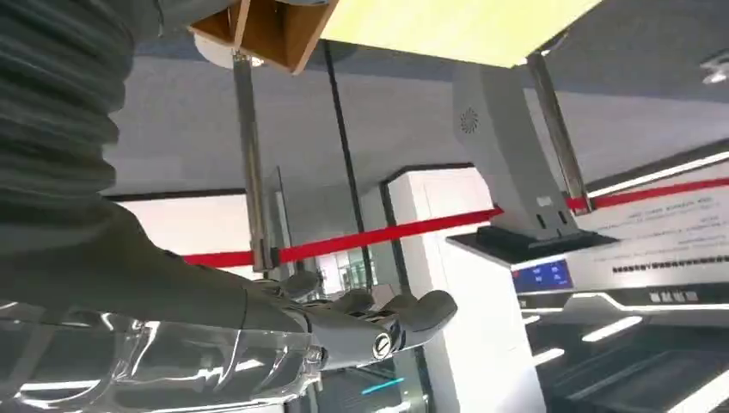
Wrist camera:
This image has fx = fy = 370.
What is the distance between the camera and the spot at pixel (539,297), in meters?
It's roughly 6.94 meters from the lens.
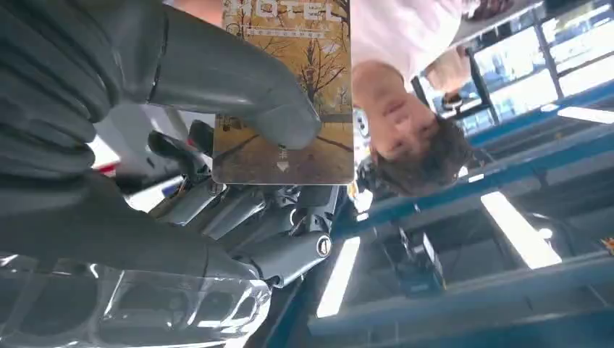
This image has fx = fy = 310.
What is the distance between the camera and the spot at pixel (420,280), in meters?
It's roughly 1.99 meters from the lens.
